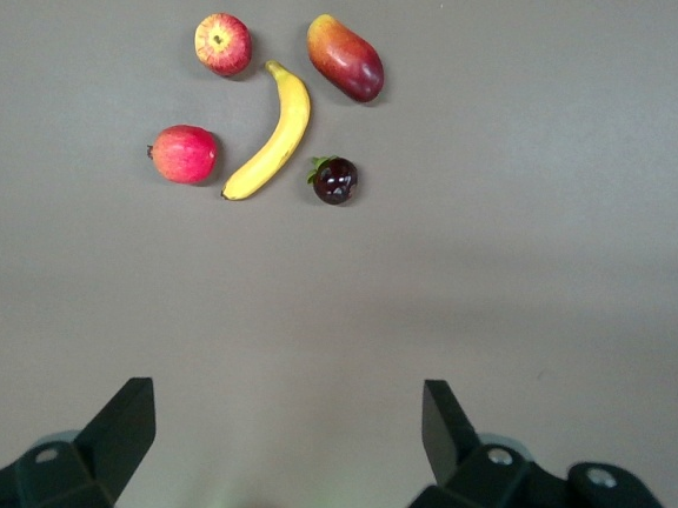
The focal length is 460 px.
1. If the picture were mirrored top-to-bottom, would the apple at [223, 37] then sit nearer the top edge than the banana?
no
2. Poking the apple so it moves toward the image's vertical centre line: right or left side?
left
